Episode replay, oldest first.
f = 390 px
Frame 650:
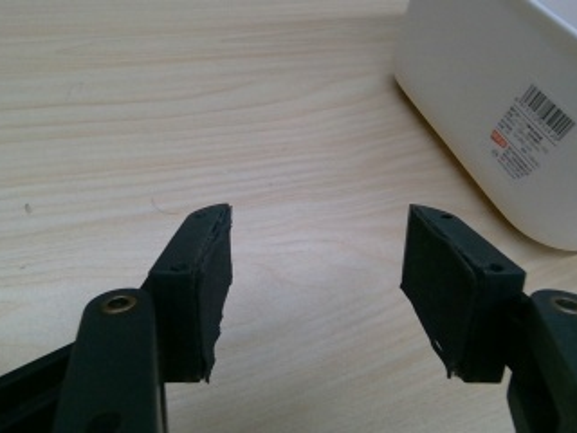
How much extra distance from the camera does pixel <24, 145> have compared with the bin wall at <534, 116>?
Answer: 1.0 inches
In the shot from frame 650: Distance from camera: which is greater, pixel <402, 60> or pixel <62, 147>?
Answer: pixel <402, 60>
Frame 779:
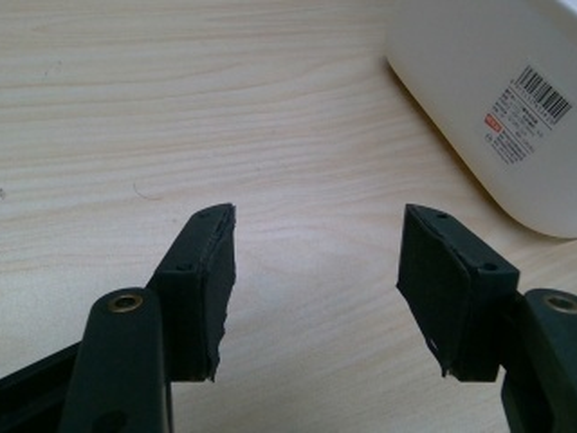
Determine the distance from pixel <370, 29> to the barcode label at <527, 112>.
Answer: 6.1 inches
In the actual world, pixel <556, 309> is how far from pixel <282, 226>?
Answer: 4.4 inches
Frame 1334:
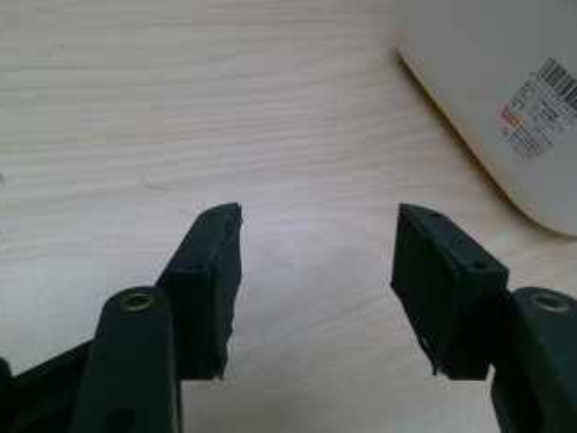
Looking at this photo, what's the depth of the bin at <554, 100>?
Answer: 5.8 inches
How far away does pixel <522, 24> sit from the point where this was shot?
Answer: 6.0 inches
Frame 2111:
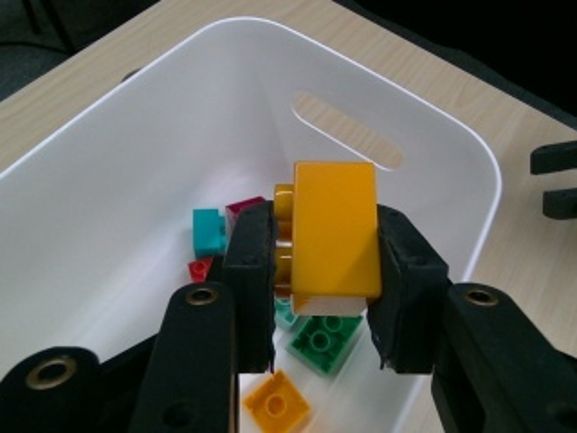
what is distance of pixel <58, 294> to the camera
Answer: 9.1 inches
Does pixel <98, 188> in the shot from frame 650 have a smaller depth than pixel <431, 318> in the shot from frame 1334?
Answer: no
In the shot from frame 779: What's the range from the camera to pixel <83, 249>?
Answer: 5.8 inches
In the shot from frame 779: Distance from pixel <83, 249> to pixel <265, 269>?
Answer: 2.7 inches
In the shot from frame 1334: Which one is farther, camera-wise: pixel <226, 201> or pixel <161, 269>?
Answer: pixel <226, 201>
